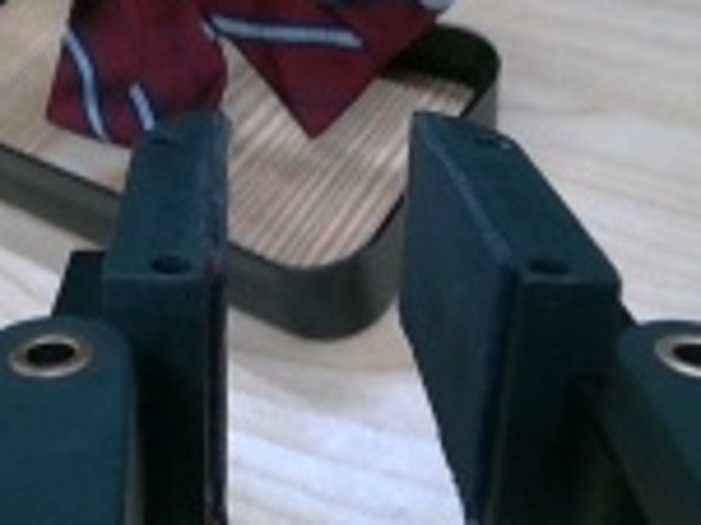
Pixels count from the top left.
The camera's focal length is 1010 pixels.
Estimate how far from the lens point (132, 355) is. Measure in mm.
74 millimetres.
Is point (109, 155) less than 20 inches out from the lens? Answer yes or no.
Yes.
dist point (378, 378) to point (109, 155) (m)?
0.113 metres.
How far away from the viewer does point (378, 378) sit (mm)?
255 millimetres.
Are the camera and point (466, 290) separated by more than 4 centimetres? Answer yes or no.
Yes.
